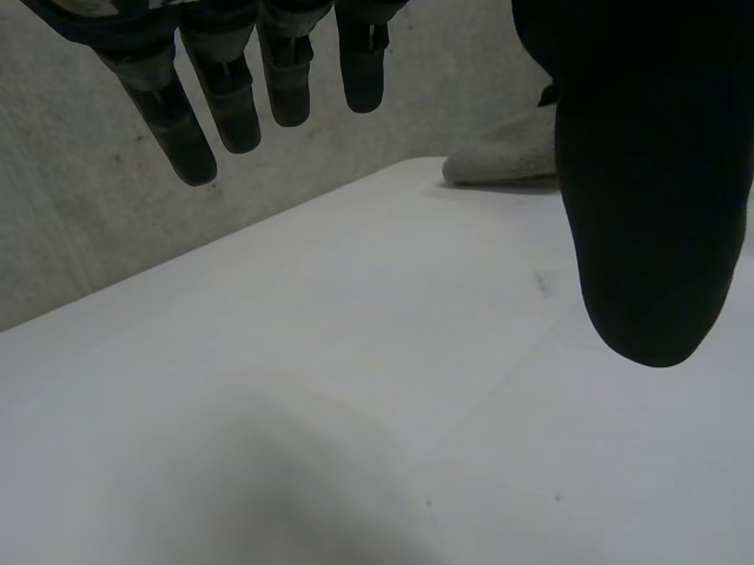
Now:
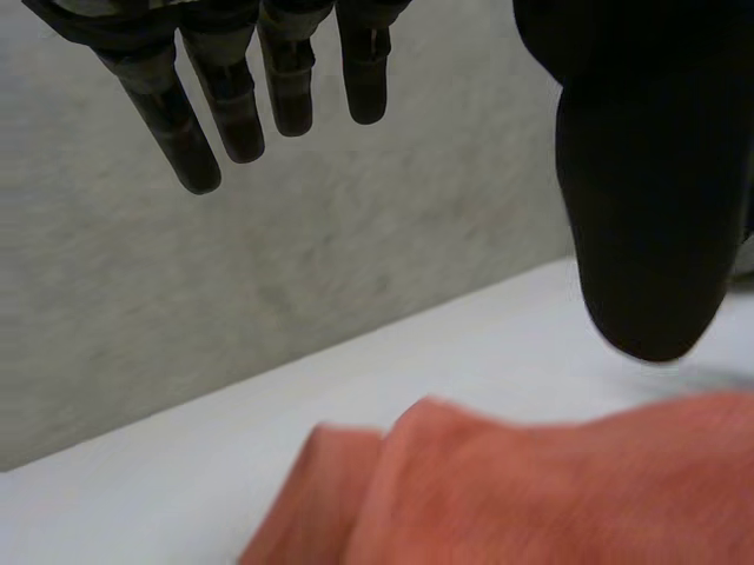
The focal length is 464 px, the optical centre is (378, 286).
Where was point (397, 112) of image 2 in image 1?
out of view
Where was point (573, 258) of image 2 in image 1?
[422, 164]
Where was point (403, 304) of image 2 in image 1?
[242, 212]
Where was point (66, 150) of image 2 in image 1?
out of view
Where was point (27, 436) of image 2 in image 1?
out of view
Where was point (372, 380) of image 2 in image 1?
[199, 298]
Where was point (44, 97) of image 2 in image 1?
out of view
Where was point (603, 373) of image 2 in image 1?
[425, 276]
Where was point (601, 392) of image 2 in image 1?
[419, 295]
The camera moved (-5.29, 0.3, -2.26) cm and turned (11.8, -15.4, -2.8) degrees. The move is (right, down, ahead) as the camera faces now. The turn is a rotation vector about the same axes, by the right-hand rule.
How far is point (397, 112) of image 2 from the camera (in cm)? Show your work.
Same point in image 1: out of view, so can't triangulate
Depth ≈ 77.0 cm
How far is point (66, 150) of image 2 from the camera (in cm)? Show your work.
Same point in image 1: out of view, so can't triangulate
Depth ≈ 55.4 cm
